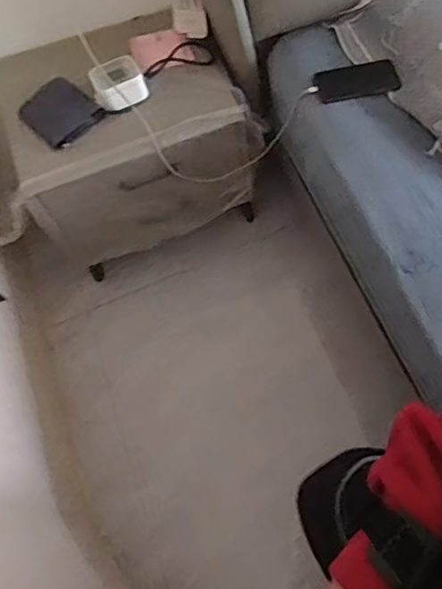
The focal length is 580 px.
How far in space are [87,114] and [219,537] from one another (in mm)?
892

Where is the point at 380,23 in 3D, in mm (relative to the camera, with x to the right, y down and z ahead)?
(310, -533, 1030)

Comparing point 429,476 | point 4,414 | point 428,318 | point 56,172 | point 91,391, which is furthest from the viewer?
point 91,391

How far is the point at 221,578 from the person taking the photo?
1.282 meters

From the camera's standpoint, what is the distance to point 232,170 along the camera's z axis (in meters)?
1.239

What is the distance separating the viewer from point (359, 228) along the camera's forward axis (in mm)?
973

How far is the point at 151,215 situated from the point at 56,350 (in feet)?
1.204

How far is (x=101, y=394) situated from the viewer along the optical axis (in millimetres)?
1367

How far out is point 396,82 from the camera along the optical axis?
1018mm

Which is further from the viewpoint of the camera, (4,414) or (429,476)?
(4,414)

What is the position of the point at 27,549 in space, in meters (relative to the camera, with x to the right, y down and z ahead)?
(-0.240, 0.313, 0.890)

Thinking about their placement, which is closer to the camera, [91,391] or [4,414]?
[4,414]

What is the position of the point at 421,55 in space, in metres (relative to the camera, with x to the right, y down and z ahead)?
(0.375, -0.449, 0.984)

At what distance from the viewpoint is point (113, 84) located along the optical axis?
3.522 ft

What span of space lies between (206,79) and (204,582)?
38.64 inches

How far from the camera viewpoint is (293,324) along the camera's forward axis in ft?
4.897

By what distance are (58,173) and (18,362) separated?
353 millimetres

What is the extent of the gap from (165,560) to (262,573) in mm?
192

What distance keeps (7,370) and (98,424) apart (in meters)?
0.295

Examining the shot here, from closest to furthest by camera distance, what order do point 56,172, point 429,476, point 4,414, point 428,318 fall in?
point 429,476 → point 428,318 → point 4,414 → point 56,172

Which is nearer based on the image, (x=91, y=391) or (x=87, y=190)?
(x=87, y=190)

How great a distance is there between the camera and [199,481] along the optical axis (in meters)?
1.348

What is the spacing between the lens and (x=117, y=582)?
4.084 ft
